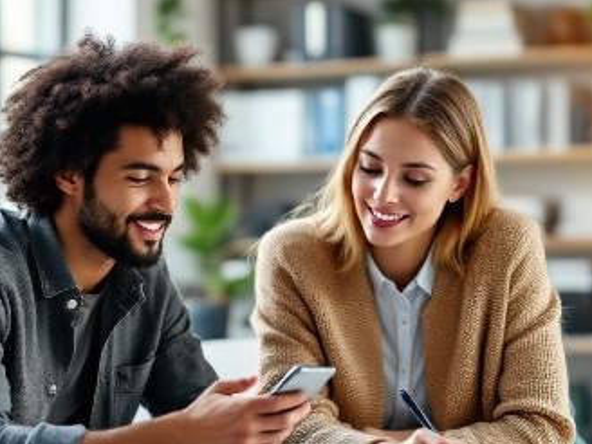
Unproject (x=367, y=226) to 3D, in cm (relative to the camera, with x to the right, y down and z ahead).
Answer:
(11, 1, 270)

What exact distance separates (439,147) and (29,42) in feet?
12.1

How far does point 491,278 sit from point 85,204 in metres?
0.69

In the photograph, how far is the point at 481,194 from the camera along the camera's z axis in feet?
9.21

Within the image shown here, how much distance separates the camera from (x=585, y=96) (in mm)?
6186

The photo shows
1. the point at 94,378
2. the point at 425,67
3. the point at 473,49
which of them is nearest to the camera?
the point at 94,378

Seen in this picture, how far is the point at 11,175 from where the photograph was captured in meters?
2.47

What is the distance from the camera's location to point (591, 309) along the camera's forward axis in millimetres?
6033

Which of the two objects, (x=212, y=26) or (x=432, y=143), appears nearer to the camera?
(x=432, y=143)

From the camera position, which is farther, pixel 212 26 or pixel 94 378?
pixel 212 26

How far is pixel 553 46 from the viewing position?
618cm

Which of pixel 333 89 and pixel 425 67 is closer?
pixel 425 67

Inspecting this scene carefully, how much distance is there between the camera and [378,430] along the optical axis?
98.5 inches

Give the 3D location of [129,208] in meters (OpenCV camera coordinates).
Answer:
(-0.23, -0.02, 2.32)

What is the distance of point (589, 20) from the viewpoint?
244 inches

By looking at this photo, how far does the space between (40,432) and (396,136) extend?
1011mm

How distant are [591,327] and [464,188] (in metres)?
3.34

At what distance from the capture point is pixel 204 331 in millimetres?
5501

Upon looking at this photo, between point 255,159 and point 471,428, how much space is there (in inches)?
165

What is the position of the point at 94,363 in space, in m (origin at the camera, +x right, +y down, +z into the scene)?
(-0.28, 0.20, 2.38)

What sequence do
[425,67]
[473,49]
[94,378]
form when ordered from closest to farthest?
[94,378], [425,67], [473,49]

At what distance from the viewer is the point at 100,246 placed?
234 cm

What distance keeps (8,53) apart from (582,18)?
206 centimetres
